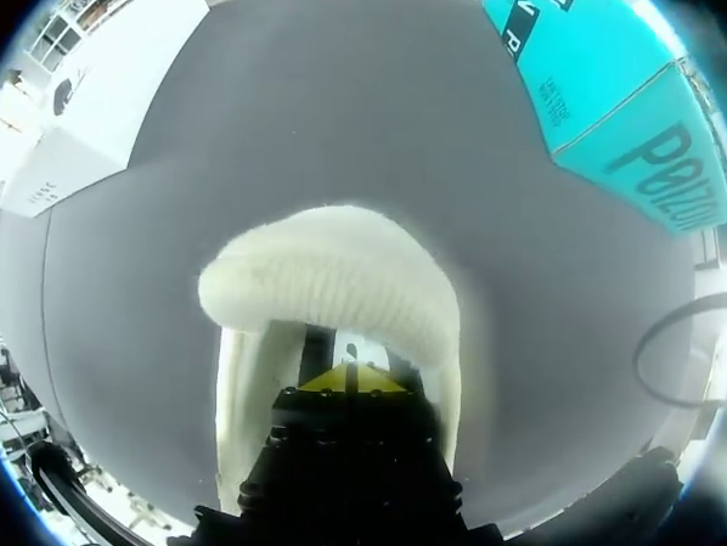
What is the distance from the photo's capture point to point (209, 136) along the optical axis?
0.151 metres

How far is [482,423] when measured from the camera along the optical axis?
143 mm

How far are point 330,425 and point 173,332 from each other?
0.475 ft

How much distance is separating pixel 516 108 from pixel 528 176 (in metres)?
0.070

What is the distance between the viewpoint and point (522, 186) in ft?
0.505

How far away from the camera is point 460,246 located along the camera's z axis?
0.492 feet

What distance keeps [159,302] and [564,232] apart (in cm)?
30.9

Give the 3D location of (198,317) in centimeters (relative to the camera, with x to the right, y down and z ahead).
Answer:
(-10.9, 3.0, 14.3)

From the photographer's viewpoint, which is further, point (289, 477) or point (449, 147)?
point (449, 147)

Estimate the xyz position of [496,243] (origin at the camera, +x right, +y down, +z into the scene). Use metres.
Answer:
(0.087, -0.019, 0.151)

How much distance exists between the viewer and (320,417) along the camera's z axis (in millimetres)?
69

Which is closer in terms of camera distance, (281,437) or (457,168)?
(281,437)

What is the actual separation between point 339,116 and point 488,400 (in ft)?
0.721

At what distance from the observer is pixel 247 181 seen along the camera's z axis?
0.489 feet

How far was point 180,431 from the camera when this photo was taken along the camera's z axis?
0.137 meters

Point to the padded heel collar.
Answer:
[328, 281]

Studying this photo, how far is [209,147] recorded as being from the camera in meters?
0.150

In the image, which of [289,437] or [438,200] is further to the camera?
[438,200]
